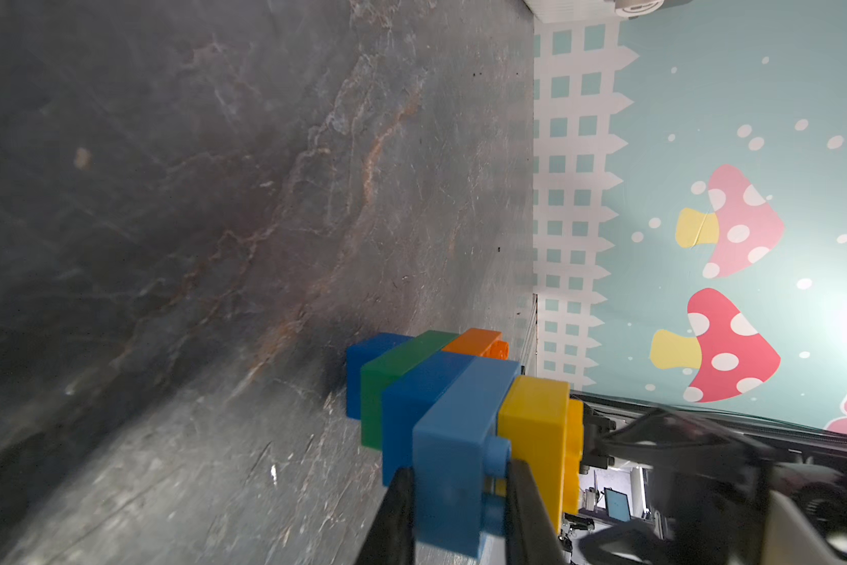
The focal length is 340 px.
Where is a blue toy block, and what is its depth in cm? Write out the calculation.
Pixel: (459, 449)
Endpoints: (412, 450), (508, 460)
Apparent size = sqrt((508 - 412)^2 + (460 - 450)^2) = 97 px
True size ≈ 2.4 cm
Depth = focal length * true size / apparent size = 340 * 2.4 / 97 = 8.4 cm
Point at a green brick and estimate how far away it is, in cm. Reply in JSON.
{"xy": [381, 373], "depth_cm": 12.9}
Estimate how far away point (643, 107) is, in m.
0.56
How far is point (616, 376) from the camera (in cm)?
83.7
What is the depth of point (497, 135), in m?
0.37
